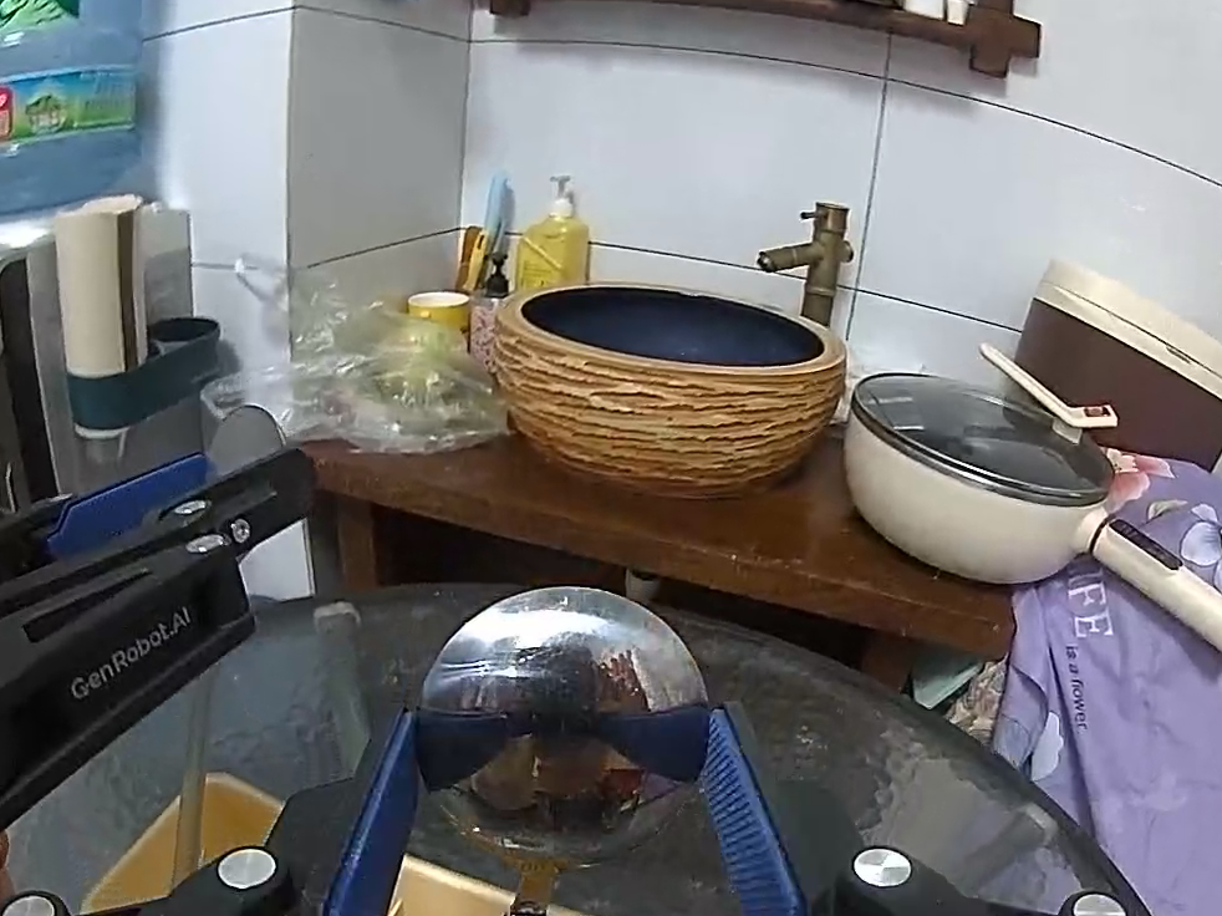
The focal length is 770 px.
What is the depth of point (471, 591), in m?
0.59
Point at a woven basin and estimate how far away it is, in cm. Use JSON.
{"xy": [660, 391], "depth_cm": 66.3}
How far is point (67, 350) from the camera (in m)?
0.65
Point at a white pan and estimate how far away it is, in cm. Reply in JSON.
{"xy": [984, 487], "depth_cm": 57.1}
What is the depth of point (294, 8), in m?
0.64
